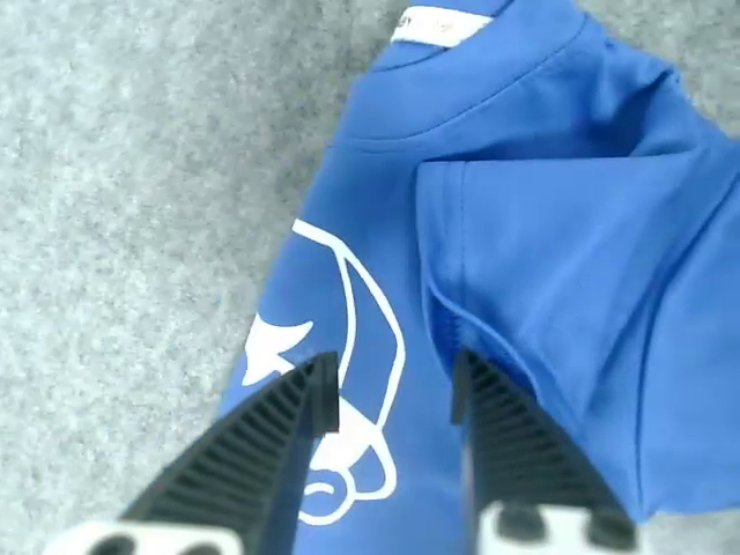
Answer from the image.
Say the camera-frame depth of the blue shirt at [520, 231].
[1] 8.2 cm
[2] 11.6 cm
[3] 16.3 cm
3
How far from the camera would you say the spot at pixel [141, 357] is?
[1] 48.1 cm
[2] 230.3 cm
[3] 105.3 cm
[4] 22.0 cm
4
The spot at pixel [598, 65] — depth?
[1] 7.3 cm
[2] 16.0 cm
2
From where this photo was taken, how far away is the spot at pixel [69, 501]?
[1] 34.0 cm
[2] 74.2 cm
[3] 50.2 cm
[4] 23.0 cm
4
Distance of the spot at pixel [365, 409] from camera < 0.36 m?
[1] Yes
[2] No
1
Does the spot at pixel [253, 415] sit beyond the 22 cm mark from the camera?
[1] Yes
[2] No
2
